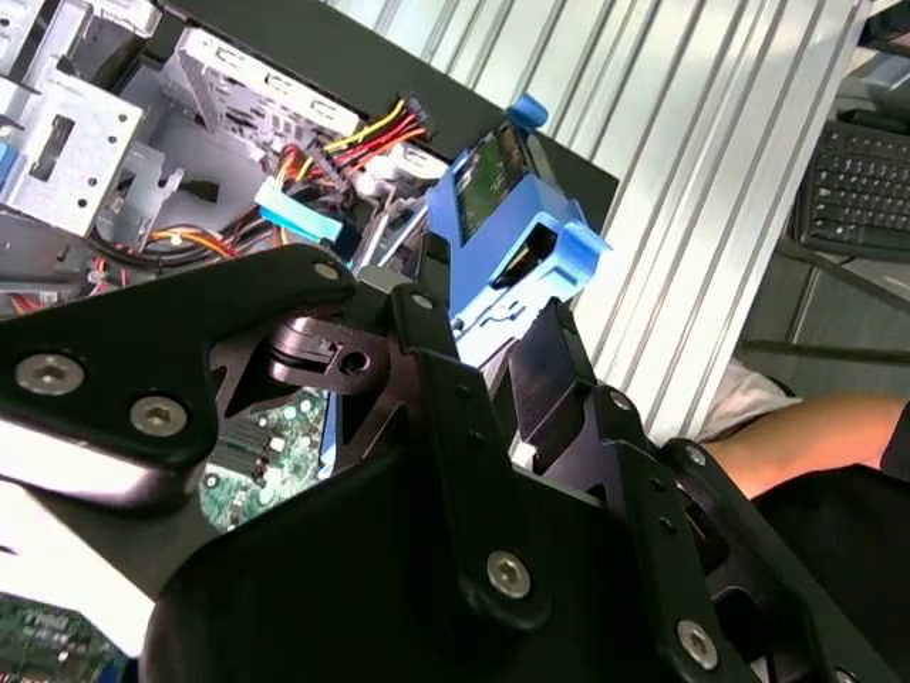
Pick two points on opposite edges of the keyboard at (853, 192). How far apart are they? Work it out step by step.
Real span ~ 15.4 cm
Edge pixels: (853, 125), (853, 255)
Apparent span = 255 - 125 = 130 px
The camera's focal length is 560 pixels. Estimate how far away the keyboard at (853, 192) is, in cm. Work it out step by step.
Depth = focal length * real span / apparent span = 560 * 15.4 / 130 = 66.3 cm
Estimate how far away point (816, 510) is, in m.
0.644
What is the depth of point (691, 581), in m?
0.080
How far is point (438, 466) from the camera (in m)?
0.075
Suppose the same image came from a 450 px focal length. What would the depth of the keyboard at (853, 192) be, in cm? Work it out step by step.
Depth = focal length * real span / apparent span = 450 * 15.4 / 130 = 53.3 cm
